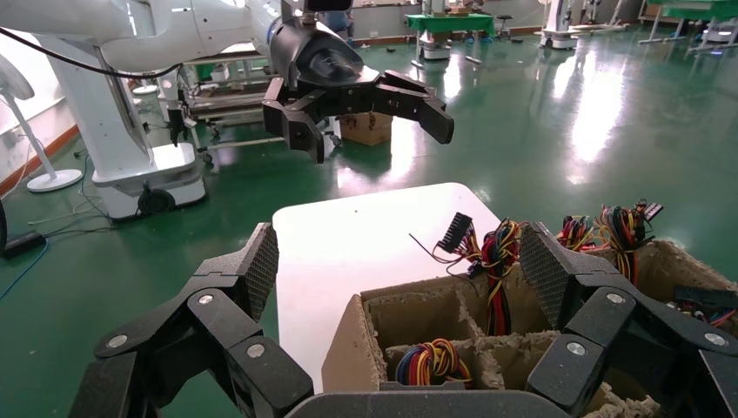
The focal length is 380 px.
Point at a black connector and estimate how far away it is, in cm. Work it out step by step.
Pixel: (459, 225)
Edges: (444, 250), (465, 215)
Size in pixels = √((465 − 444)² + (250 − 215)²) = 41 px
Physical size ≈ 4.9 cm
Distance = focal length × physical size / size in pixels = 380 × 4.9 / 41 = 45.4 cm
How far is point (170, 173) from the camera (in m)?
2.104
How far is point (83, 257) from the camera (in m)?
1.954
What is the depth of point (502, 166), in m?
2.807
